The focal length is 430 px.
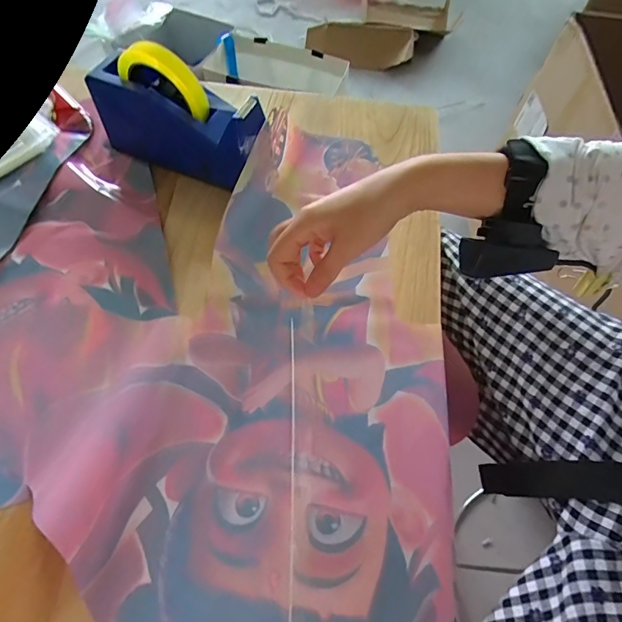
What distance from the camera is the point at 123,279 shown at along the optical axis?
0.46 metres

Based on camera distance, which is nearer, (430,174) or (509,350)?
(430,174)

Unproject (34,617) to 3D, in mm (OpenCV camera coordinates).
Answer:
(-208, 230, 324)

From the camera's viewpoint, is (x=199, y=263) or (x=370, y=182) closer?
(x=370, y=182)

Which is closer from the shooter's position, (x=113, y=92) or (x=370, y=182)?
(x=370, y=182)

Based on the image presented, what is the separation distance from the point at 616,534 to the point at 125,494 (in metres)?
0.40

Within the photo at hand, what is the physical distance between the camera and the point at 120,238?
1.600 ft

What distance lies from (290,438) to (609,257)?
1.017 feet

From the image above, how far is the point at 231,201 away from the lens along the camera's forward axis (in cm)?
49.3

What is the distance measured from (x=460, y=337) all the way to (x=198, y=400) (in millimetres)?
302

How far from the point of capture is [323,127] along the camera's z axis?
65.9 centimetres

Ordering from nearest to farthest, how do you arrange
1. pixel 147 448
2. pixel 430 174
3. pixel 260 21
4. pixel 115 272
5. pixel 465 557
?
pixel 430 174
pixel 147 448
pixel 115 272
pixel 465 557
pixel 260 21

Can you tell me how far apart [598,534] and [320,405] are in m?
0.25

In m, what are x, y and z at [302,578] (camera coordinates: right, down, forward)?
(-0.007, 0.208, 0.335)

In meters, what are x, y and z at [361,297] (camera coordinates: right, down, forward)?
(0.054, -0.015, 0.462)

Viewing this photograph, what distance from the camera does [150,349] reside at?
0.42m

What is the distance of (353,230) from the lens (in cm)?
34.2

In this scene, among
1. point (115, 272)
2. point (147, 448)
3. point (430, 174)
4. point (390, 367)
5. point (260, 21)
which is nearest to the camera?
point (430, 174)

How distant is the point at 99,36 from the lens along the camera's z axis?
134.5 cm

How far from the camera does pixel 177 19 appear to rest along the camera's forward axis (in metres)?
1.25

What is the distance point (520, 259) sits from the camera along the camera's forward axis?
33.7 centimetres

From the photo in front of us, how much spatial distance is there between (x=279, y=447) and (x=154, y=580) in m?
0.14

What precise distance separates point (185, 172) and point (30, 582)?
439 mm
